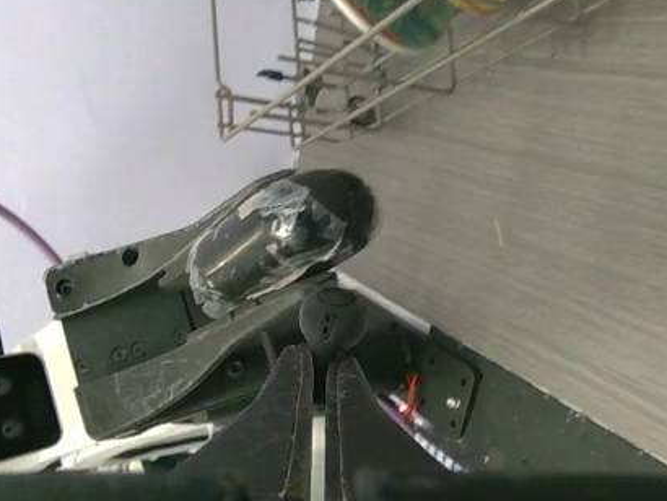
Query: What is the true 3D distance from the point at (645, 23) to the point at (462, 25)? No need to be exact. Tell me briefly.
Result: My estimate is 14 centimetres.
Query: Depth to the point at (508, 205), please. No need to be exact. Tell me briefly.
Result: 49 centimetres from the camera.
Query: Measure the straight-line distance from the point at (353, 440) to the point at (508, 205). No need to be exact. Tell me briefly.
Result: Roughly 43 centimetres in a straight line.
